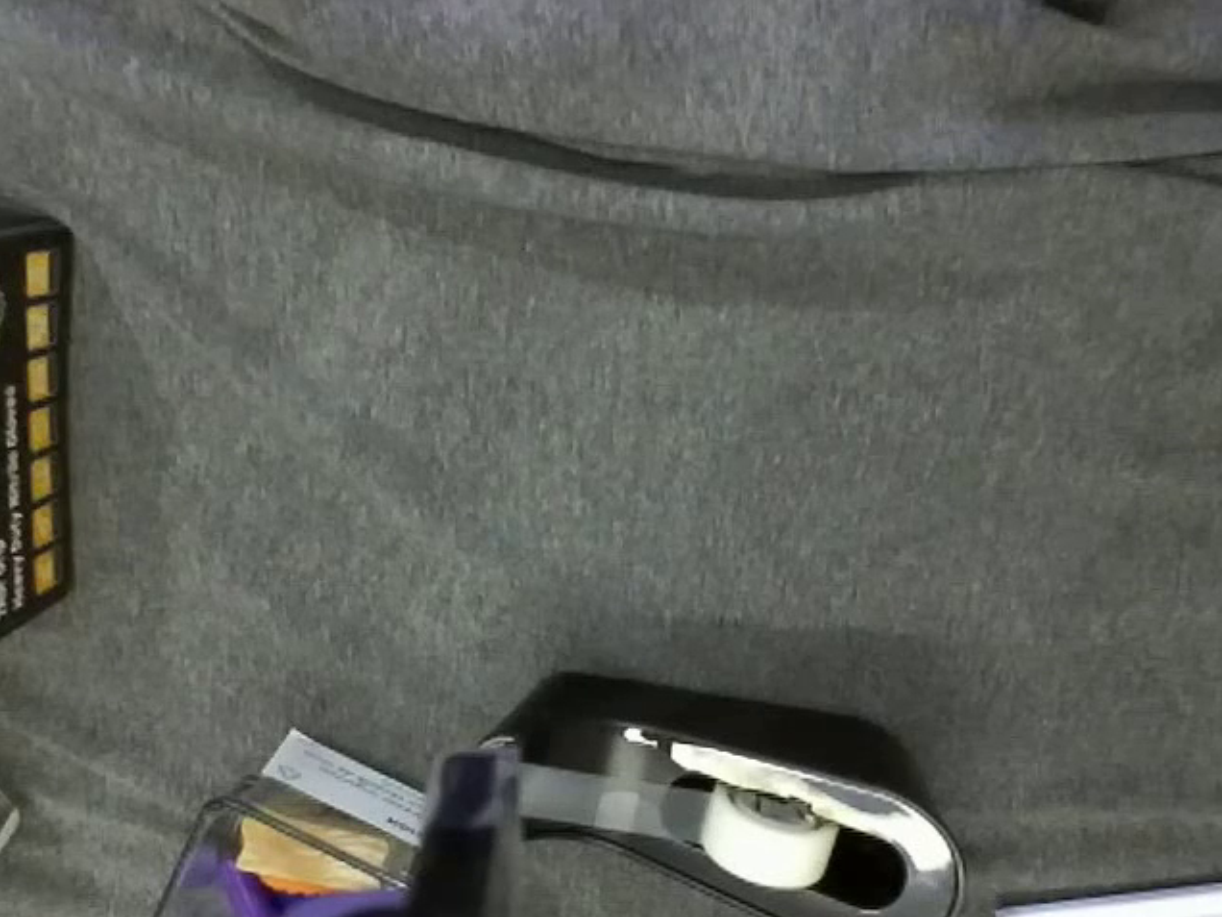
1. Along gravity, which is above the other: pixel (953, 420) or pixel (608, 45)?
It's pixel (608, 45).
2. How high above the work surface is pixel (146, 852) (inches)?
It's 0.0 inches up.
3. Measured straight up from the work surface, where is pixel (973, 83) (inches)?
Its height is 0.8 inches.
